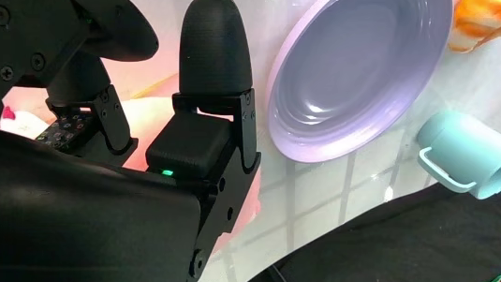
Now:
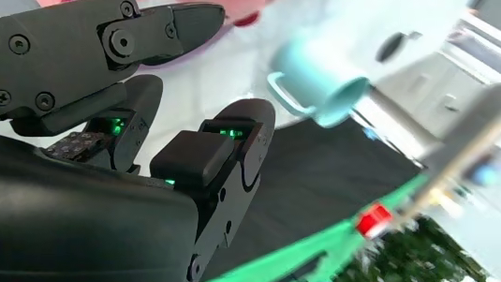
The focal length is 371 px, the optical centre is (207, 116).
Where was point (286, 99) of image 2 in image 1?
[441, 174]
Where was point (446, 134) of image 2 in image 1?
out of view
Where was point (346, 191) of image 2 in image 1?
[481, 253]
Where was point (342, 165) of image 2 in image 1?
[470, 223]
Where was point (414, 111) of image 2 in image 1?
out of view
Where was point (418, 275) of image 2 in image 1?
out of view
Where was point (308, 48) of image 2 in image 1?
[457, 123]
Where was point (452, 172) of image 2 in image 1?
out of view
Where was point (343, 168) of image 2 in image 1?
[472, 226]
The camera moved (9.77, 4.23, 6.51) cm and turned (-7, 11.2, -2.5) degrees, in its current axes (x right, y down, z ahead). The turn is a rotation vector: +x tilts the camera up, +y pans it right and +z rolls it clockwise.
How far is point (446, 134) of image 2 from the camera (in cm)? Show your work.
In image 1: out of view, so can't triangulate
Estimated depth: about 155.8 cm
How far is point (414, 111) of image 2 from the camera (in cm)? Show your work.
In image 1: out of view, so can't triangulate
Estimated depth: about 166.1 cm
